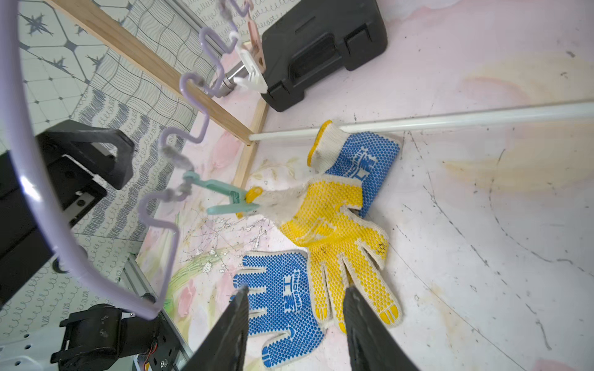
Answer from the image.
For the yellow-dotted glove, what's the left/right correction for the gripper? 1.5 cm right
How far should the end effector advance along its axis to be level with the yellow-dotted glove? approx. 11.6 cm
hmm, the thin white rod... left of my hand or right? right
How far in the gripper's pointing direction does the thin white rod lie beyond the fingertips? approx. 18.0 cm
